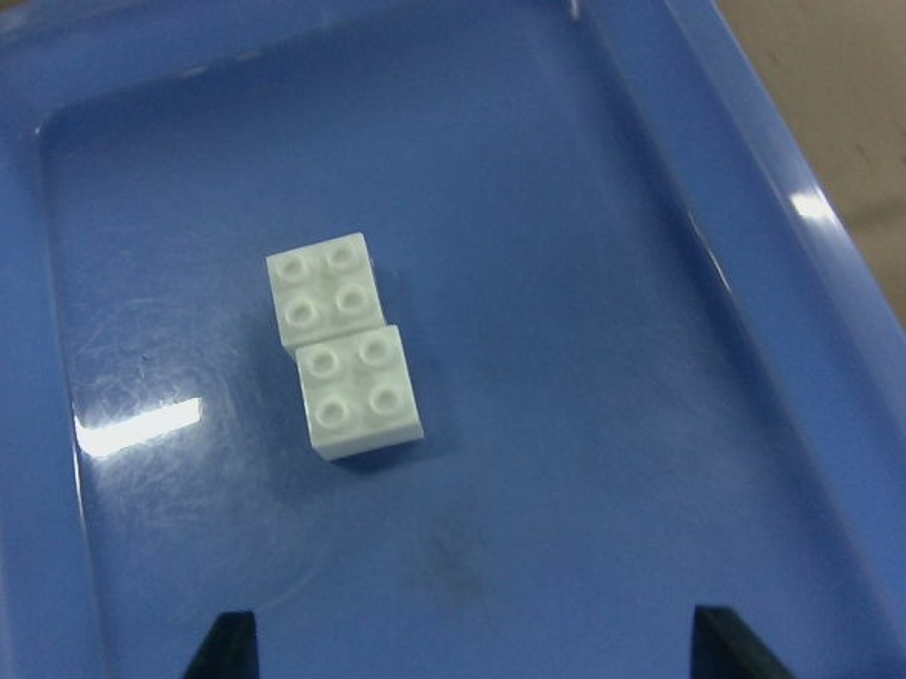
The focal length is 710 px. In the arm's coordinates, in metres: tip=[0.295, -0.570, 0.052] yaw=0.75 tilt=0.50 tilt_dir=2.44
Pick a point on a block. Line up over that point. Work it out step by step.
Block: pixel (358, 395)
Spot straight below the gripper: (472, 632)
Gap right in the image ≈ -0.031 m
Gap up in the image ≈ 0.065 m
Image right, in the arm's axes = (cos(yaw), sin(yaw)) = (cos(0.75), sin(0.75)) = (0.732, 0.682)
Image up, in the arm's axes = (-sin(yaw), cos(yaw)) = (-0.682, 0.732)
Move = gap right × image right + gap up × image up = -0.031 × (0.732, 0.682) + 0.065 × (-0.682, 0.732) = (-0.067, 0.026) m
Target = tip + move = (0.295, -0.570) + (-0.067, 0.026) = (0.228, -0.544) m
Distance to move = √((-0.067)² + 0.026²) = 0.072 m
Lined up to begin with (within 0.02 m)? 0.072 ≥ 0.02, so no
